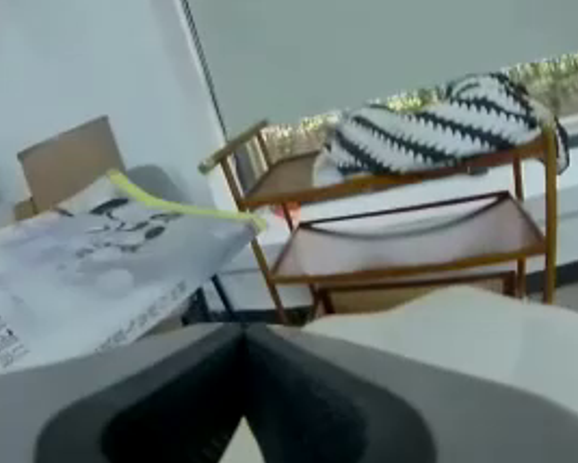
Which object lies further away from the lens, point x=126, y=53 or point x=518, y=303? Answer in a sentence. The farther one is point x=126, y=53.
What distance separates point x=477, y=57 from the camera? A rough figure will do. Tell me briefly. Roughly 982 mm.
Point x=92, y=78 — depth? A rough figure will do. Tell me briefly. Estimated at 1094 mm.
